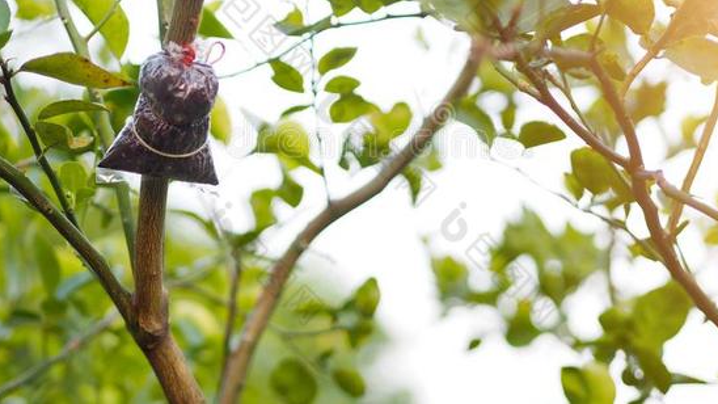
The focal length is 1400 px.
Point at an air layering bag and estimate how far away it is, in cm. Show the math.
Position in the image: (169, 121)
Opposite edges: (155, 176), (188, 46)
Span in pixels = sqrt((188 - 155)^2 + (176 - 46)^2) = 134 px
True span: about 9.7 cm
Depth = focal length * true span / span in pixels = 1400 * 9.7 / 134 = 101.3 cm
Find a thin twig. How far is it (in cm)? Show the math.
Position in the image: (34, 142)
Opposite edges: (0, 63), (76, 227)
Span in pixels = sqrt((76 - 0)^2 + (227 - 63)^2) = 181 px
True span: about 12.3 cm
Depth = focal length * true span / span in pixels = 1400 * 12.3 / 181 = 95.1 cm
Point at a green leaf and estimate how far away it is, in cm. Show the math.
Position in the image: (74, 71)
Opposite edges: (24, 63), (129, 83)
Span in pixels = sqrt((129 - 24)^2 + (83 - 63)^2) = 107 px
True span: about 7.4 cm
Depth = focal length * true span / span in pixels = 1400 * 7.4 / 107 = 96.8 cm
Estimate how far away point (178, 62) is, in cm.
98.4
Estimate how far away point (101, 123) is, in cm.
115.0
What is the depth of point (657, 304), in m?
1.188
